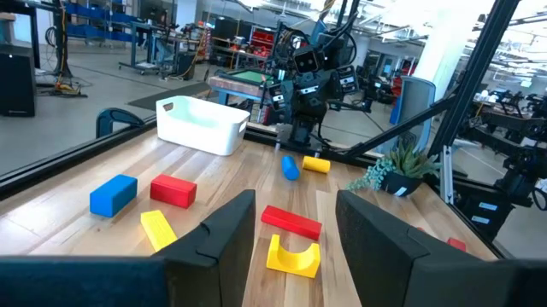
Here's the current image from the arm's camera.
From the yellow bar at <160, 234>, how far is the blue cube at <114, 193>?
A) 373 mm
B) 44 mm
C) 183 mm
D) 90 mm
D

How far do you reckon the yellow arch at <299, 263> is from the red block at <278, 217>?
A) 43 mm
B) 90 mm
B

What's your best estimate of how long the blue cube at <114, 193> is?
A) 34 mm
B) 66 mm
B

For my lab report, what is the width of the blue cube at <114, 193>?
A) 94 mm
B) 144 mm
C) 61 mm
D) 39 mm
D

